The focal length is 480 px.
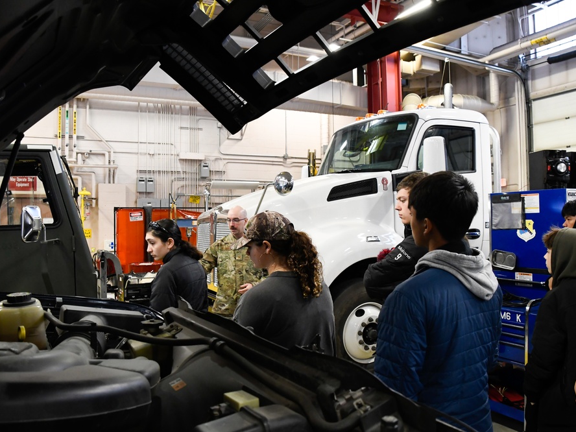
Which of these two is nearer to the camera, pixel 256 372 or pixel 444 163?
pixel 256 372

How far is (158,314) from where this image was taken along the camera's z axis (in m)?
2.50

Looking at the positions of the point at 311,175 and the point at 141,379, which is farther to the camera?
the point at 311,175

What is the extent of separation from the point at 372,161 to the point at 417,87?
1003cm

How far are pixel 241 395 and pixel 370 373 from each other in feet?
1.25

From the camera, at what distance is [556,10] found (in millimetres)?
11774

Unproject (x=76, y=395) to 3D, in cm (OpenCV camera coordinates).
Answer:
(-50, 42, 112)

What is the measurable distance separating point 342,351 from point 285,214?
1.48 metres

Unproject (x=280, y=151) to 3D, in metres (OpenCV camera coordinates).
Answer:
(-0.23, -1.96, 14.46)

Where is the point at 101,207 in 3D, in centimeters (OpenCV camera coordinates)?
(-488, -23, 1247)

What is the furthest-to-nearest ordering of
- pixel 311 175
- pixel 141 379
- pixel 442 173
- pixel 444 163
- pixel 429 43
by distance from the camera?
pixel 429 43 → pixel 311 175 → pixel 444 163 → pixel 442 173 → pixel 141 379

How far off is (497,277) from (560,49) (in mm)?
10048

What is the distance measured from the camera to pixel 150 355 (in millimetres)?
1843

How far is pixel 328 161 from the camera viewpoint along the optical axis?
6.12 m

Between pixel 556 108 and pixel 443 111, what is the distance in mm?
8517

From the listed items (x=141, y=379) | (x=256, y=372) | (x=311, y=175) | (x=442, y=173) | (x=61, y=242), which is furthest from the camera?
(x=311, y=175)

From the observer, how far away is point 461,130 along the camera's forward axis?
224 inches

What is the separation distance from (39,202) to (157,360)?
3.22 m

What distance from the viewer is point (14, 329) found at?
1653 millimetres

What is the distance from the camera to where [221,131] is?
1393 centimetres

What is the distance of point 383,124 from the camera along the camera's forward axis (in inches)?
224

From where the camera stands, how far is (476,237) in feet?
18.2

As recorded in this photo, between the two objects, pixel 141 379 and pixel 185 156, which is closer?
pixel 141 379
